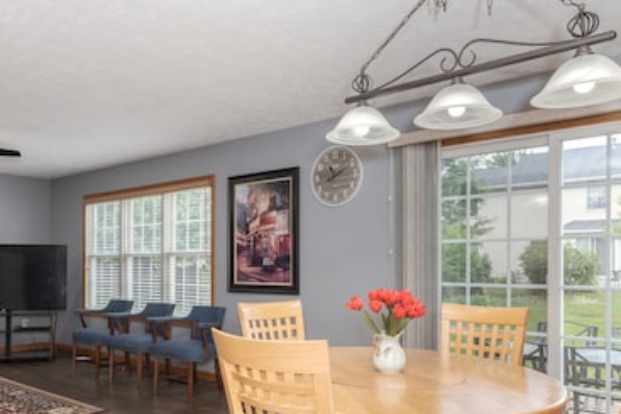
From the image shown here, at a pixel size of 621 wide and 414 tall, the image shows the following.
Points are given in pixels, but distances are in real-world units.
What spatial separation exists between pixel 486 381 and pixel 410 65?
2127mm

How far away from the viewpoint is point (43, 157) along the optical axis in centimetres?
613

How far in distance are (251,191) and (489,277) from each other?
2409mm

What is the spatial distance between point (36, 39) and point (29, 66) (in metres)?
0.47

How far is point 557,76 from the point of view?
2.11 m

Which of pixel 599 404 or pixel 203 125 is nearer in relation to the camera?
pixel 599 404

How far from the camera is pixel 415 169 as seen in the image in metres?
4.23

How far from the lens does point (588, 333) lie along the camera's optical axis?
11.8 feet

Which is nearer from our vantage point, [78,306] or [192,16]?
[192,16]

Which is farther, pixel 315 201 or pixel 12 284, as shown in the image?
pixel 12 284

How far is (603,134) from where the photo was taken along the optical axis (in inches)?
144

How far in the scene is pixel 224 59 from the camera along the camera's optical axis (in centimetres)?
342

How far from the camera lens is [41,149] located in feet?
18.7

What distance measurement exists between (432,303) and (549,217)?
974 millimetres

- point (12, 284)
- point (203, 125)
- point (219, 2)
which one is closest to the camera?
point (219, 2)

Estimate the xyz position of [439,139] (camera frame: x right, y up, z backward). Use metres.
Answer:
(0.93, 0.48, -4.16)

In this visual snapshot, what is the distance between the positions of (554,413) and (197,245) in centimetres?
460

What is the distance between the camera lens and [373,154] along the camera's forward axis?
4559 mm

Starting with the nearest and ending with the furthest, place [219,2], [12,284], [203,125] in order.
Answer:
[219,2] < [203,125] < [12,284]

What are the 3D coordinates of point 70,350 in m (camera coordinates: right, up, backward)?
(-3.31, -1.97, -6.88)

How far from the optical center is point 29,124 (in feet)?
15.5

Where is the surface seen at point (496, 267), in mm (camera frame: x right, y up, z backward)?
(1323, -455, -3985)

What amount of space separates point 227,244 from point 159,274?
4.07ft
